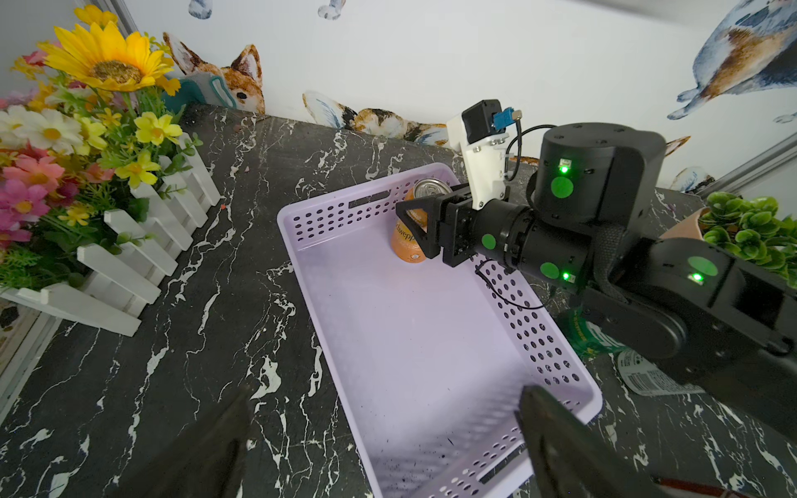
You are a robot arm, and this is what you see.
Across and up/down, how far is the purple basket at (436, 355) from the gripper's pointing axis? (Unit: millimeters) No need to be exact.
It's 61 millimetres right and 202 millimetres down in the gripper's frame.

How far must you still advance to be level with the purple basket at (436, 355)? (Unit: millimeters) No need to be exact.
The purple basket is 203 millimetres ahead.

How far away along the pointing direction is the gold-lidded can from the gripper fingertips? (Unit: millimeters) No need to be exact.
Around 280 millimetres forward.

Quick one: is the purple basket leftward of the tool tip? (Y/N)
N

